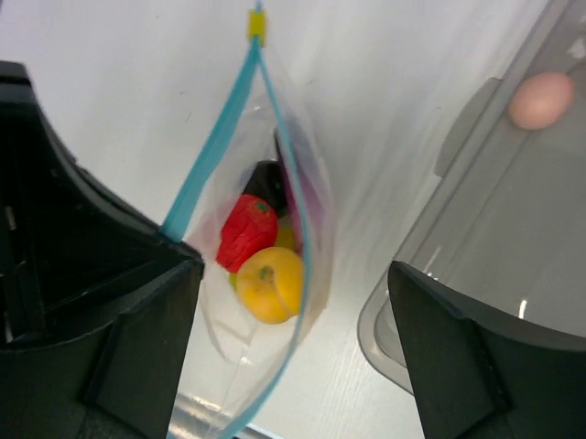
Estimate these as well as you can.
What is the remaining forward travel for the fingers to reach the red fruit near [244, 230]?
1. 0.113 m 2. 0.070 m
1. 0.113 m
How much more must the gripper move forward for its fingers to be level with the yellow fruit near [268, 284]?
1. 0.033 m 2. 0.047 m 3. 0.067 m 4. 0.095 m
3. 0.067 m
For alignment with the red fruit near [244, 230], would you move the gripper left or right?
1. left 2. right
1. left
